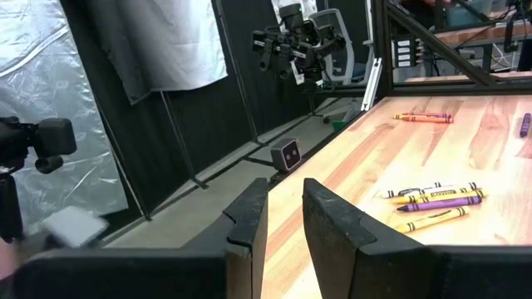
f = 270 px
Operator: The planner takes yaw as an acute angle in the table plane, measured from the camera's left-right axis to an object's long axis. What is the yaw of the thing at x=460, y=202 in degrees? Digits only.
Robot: 3
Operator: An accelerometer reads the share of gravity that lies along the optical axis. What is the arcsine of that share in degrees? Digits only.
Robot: 23
